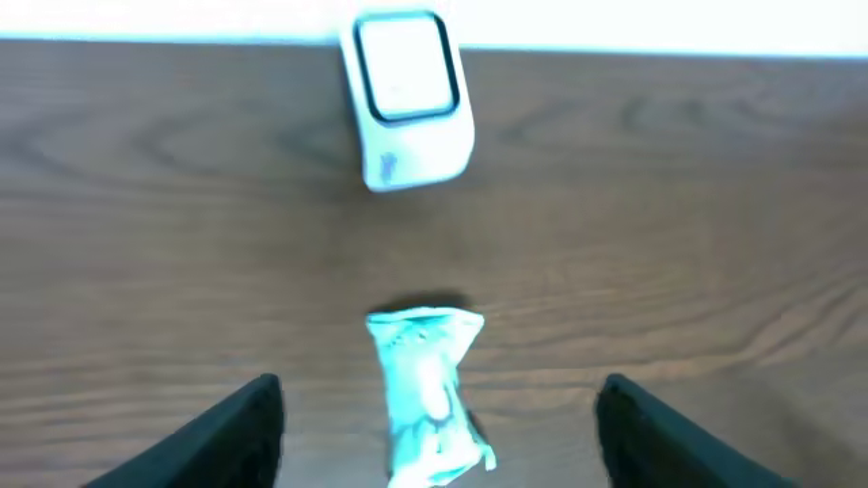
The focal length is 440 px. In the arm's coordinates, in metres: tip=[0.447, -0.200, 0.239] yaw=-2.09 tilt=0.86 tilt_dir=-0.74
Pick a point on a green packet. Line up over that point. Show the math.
Green packet: pixel (423, 336)
Where the gripper would land: (353, 412)
Error right in the picture ≈ 0.043 m
Error up in the picture ≈ 0.050 m
Picture right, in the arm's axes = (cos(yaw), sin(yaw)) = (cos(-2.09), sin(-2.09)) = (-0.496, -0.868)
Picture up, in the arm's axes = (-sin(yaw), cos(yaw)) = (0.868, -0.496)
Move = error right × picture right + error up × picture up = 0.043 × (-0.496, -0.868) + 0.050 × (0.868, -0.496) = (0.022, -0.062) m
New position = tip + move = (0.447, -0.200) + (0.022, -0.062) = (0.469, -0.262) m
Length of the move = √(0.022² + (-0.062)²) = 0.066 m
Already lined up (within 0.02 m)? 0.066 ≥ 0.02, so no
